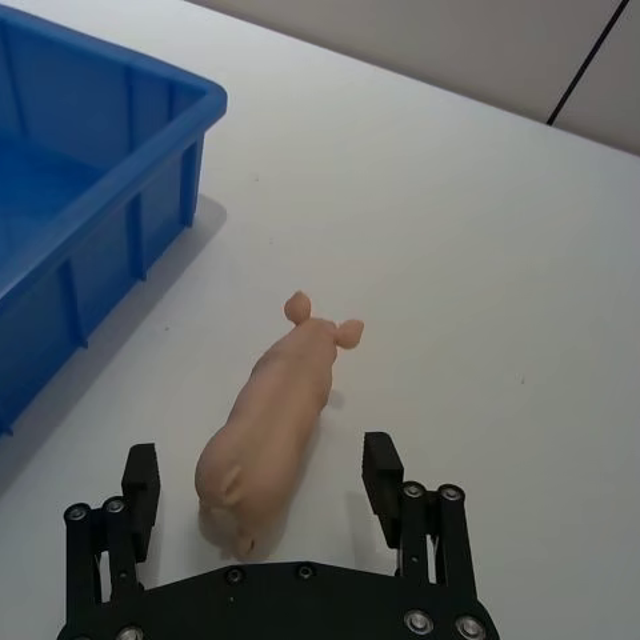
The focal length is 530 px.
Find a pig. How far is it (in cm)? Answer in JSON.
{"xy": [282, 402], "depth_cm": 16.6}
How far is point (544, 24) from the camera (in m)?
0.403
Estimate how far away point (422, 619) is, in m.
0.100
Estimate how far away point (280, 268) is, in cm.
27.6
